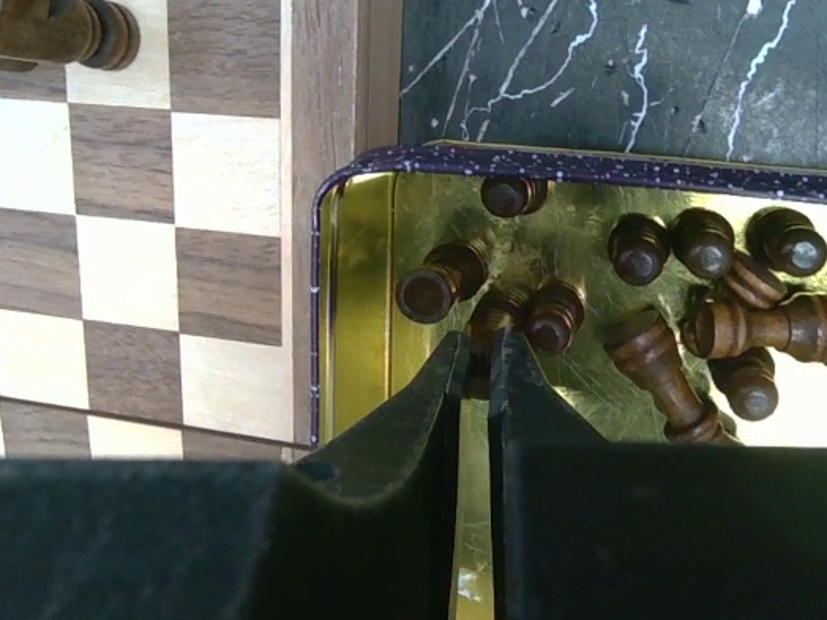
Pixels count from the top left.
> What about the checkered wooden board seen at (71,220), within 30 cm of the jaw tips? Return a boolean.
True
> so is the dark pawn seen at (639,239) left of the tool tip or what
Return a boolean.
False
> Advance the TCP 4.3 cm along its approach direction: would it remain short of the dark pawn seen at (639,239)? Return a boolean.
False
